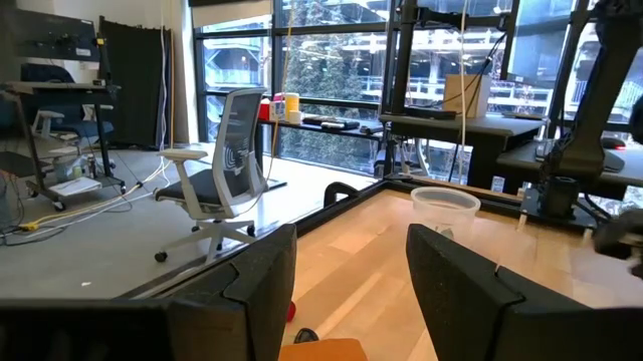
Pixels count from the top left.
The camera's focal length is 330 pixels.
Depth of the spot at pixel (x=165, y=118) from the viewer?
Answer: About 4.01 metres
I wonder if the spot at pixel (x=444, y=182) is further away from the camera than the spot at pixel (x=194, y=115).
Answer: No
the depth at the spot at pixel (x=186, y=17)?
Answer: About 4.04 metres
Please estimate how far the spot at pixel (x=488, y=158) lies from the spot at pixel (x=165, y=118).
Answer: About 3.98 metres
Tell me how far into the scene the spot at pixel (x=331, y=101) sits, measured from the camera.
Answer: About 3.61 metres
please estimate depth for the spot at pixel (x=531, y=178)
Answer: About 0.90 metres
